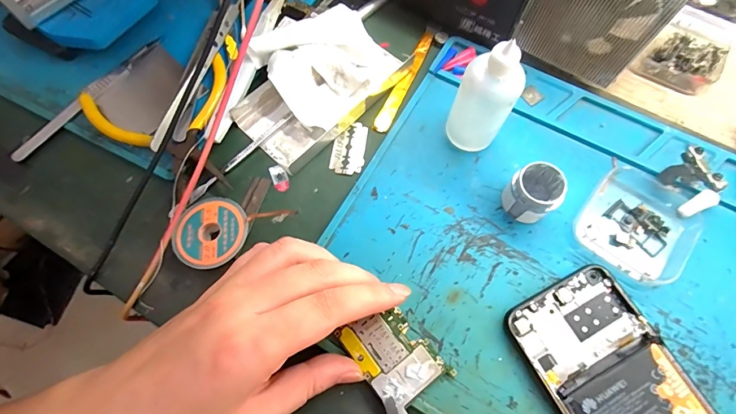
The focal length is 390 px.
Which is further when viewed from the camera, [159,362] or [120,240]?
[120,240]

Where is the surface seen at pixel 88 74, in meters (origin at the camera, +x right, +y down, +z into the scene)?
(-0.208, -0.099, 0.289)

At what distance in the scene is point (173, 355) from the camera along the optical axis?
0.174 metres

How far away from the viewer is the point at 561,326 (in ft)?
0.733

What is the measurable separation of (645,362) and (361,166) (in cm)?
20.4

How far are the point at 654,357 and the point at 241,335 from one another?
0.222 meters

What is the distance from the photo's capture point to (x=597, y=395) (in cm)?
20.7

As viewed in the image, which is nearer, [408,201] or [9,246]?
[408,201]

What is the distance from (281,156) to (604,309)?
22.8 cm

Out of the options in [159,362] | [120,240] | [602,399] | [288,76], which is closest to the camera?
[159,362]

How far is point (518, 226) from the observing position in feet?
0.821

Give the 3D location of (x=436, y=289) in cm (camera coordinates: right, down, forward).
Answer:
(4.2, 5.1, 23.6)

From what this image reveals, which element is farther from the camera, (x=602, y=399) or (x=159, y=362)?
(x=602, y=399)

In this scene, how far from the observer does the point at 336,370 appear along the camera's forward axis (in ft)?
0.670

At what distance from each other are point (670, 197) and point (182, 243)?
316 mm

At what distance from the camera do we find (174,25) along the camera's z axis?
310mm

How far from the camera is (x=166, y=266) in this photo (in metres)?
0.238

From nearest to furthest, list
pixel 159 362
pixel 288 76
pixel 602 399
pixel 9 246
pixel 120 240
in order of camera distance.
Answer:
pixel 159 362 → pixel 602 399 → pixel 120 240 → pixel 288 76 → pixel 9 246

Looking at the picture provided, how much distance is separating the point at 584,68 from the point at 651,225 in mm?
120

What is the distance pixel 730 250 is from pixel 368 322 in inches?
9.12

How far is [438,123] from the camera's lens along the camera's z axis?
27.8cm

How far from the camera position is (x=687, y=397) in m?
0.205

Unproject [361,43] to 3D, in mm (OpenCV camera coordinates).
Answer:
(-5, -125, 296)
